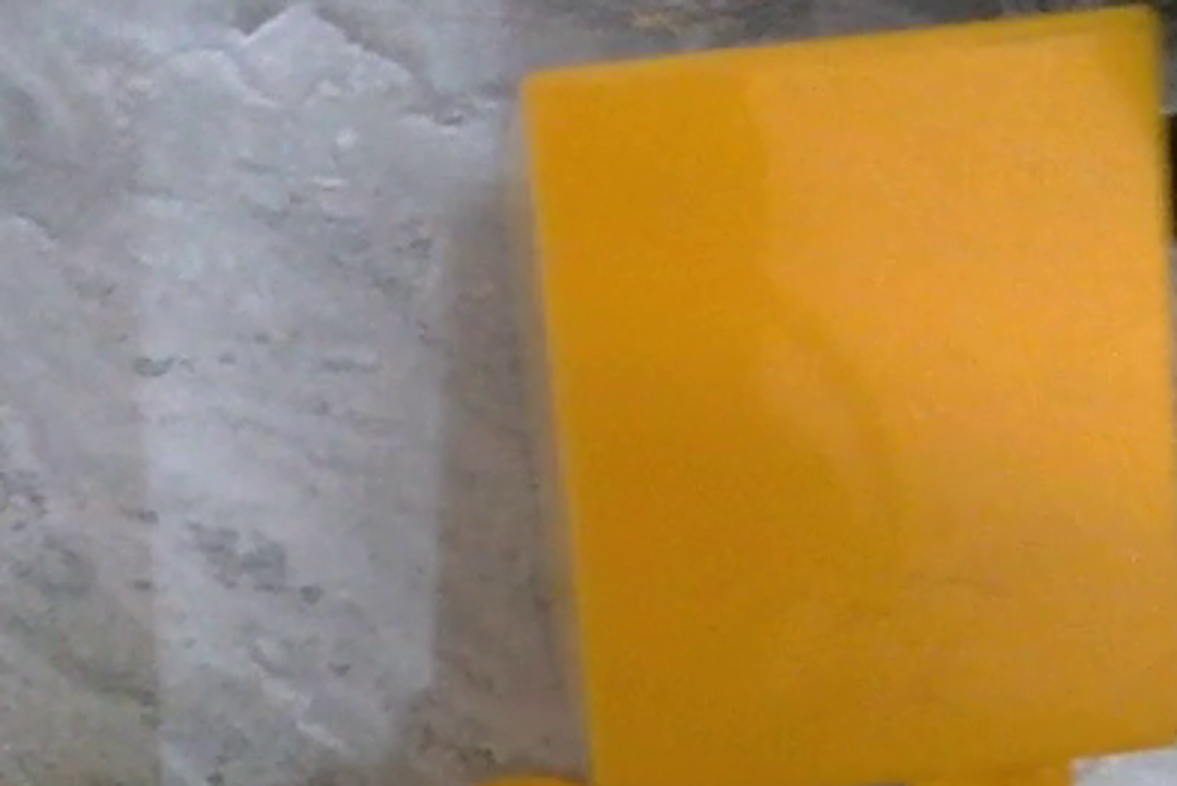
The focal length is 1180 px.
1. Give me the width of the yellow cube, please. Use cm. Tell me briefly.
Somewhere near 3.1 centimetres.
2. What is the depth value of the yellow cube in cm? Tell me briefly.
Approximately 5.7 centimetres.
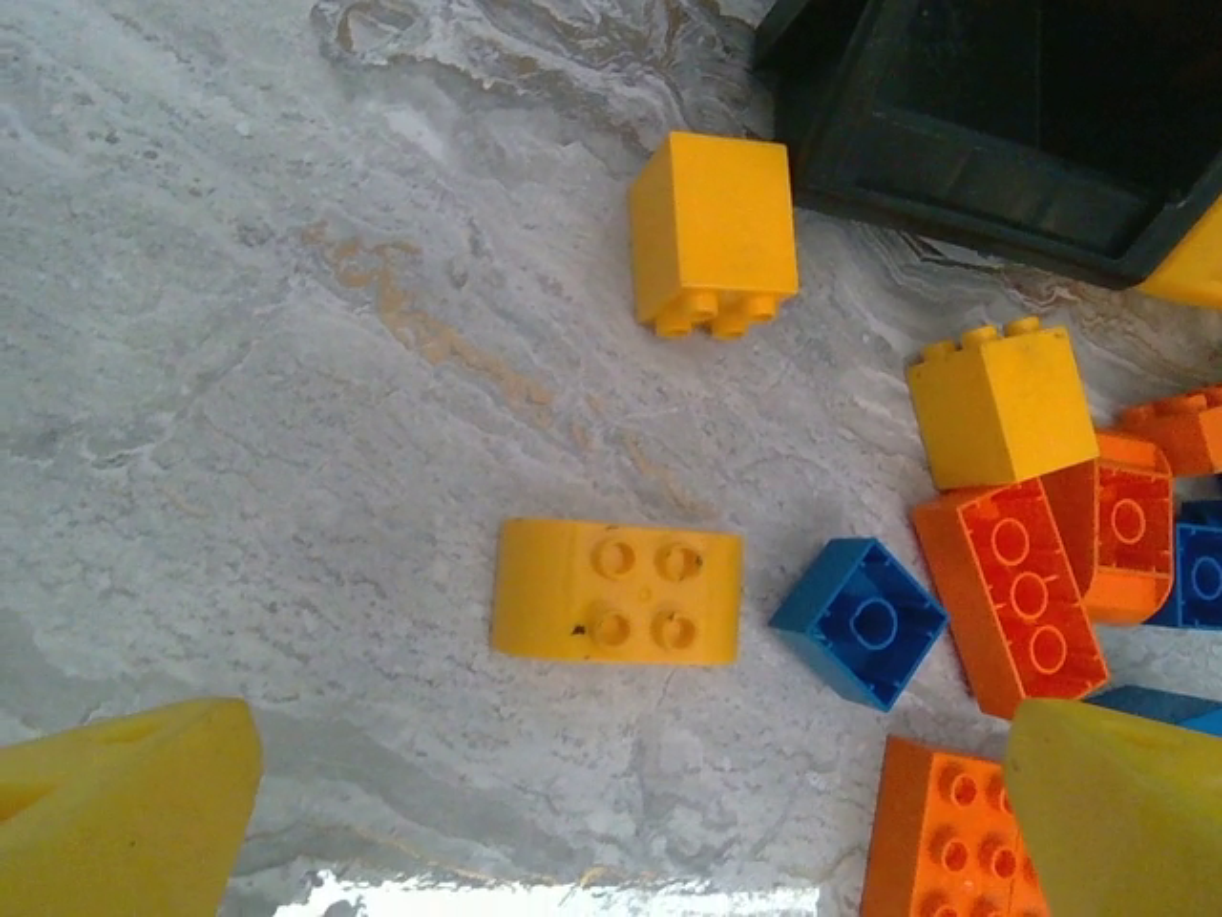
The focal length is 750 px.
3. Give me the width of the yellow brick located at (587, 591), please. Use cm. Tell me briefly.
Somewhere near 3.1 centimetres.
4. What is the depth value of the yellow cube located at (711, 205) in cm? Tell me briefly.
Approximately 17.7 centimetres.
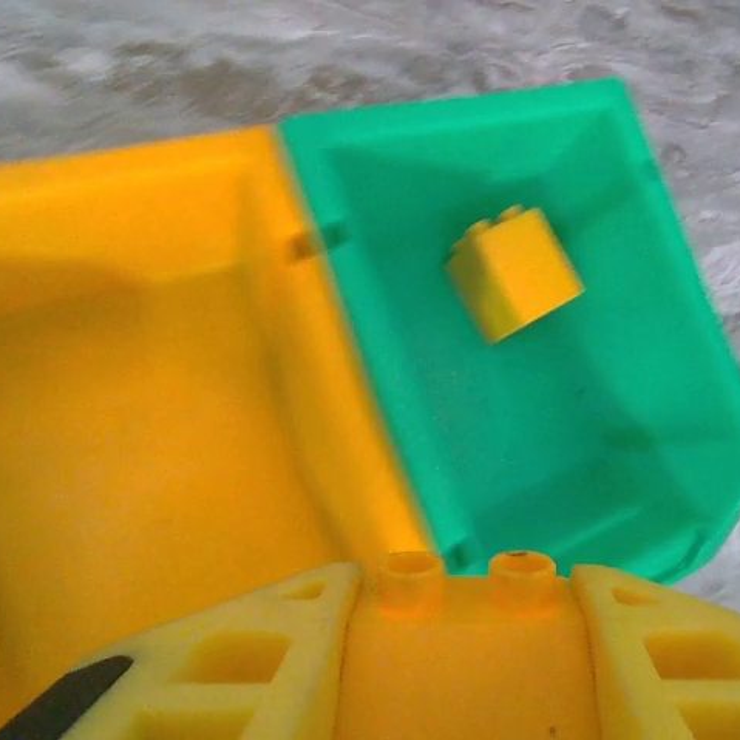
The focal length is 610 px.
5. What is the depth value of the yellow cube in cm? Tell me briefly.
Approximately 22.7 centimetres.
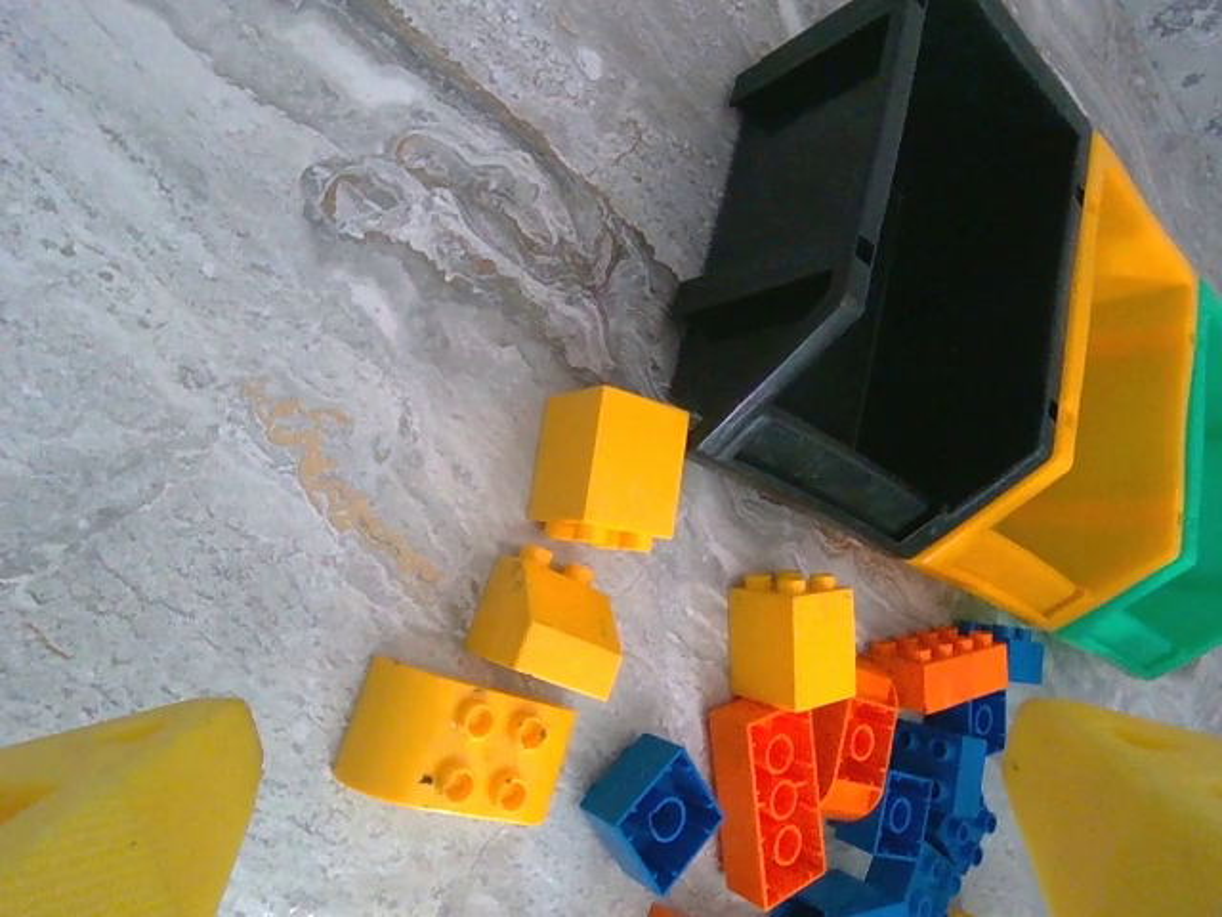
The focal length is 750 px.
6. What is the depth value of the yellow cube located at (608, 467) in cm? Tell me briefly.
Approximately 20.6 centimetres.
